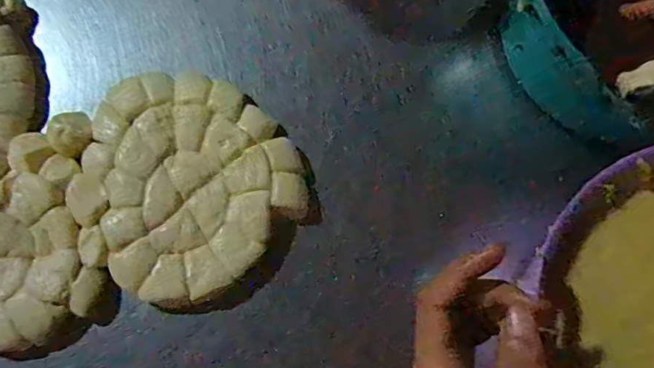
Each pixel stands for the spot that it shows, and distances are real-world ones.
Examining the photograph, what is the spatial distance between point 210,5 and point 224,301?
0.933 feet

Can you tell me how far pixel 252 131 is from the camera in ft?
1.504

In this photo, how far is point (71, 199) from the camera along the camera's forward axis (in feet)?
1.394

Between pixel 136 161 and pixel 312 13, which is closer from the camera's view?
pixel 136 161

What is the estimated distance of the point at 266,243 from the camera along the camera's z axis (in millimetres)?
441

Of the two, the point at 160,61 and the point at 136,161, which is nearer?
the point at 136,161

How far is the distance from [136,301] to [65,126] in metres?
0.168

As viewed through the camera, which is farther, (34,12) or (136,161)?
(34,12)

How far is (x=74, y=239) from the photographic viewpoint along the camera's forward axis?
0.419 m

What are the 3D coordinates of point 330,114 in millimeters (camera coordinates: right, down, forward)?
(1, -66, 494)

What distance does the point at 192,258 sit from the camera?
429 mm

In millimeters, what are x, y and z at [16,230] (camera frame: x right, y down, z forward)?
(-268, 40, 411)

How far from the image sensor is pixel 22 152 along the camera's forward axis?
41.4 centimetres

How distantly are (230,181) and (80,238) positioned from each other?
0.458ft

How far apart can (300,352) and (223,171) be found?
17.2cm

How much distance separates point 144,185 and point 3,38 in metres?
0.197

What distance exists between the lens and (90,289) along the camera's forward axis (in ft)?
1.356

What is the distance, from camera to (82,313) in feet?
1.351

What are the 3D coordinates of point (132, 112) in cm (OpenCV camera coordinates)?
(-17.7, -6.4, 44.5)

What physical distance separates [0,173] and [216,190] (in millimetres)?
192

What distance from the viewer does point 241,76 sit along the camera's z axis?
48.4 centimetres
